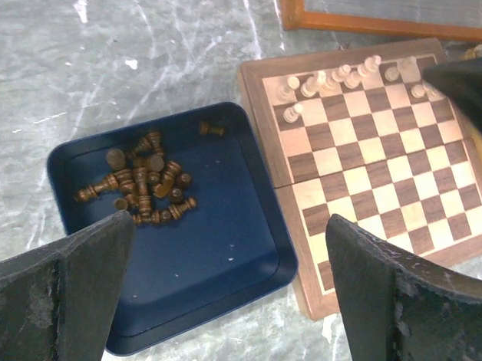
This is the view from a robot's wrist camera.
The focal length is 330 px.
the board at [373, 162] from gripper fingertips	290 mm.
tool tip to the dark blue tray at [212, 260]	211 mm.
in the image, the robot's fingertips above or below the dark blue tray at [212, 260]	Above.
